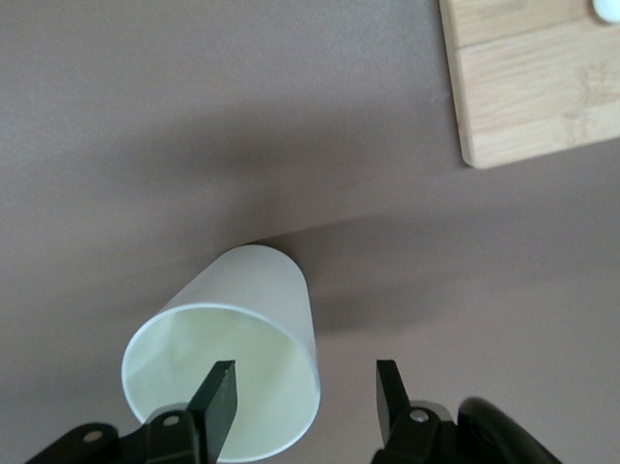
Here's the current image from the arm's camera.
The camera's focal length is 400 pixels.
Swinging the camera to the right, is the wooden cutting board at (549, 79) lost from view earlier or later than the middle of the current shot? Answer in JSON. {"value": "later"}
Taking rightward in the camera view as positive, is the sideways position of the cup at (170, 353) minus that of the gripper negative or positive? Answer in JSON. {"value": "negative"}
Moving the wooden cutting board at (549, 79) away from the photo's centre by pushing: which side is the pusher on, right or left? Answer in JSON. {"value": "left"}
